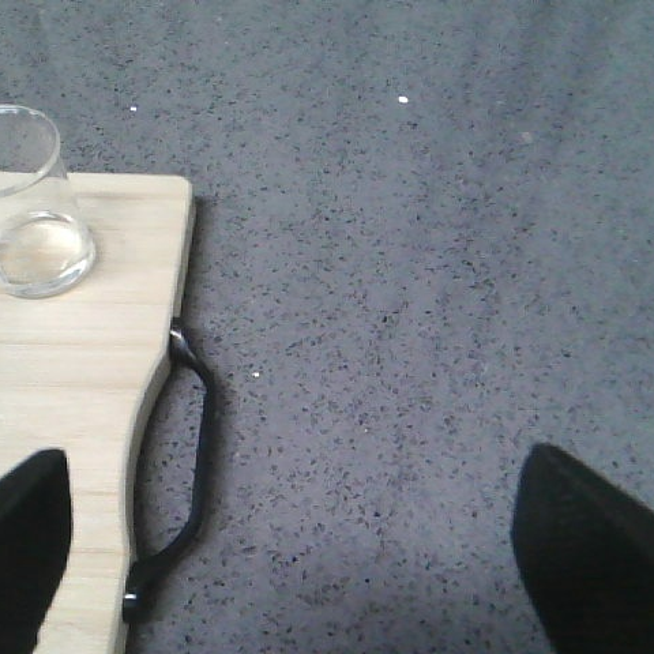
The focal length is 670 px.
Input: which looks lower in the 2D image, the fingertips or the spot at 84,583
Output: The spot at 84,583 is lower in the 2D image.
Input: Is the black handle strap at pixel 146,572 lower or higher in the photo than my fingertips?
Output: The black handle strap at pixel 146,572 is lower in the photo.
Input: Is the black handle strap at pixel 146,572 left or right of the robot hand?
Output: Should be left.
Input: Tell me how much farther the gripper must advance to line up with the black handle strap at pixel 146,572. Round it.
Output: About 7 cm.
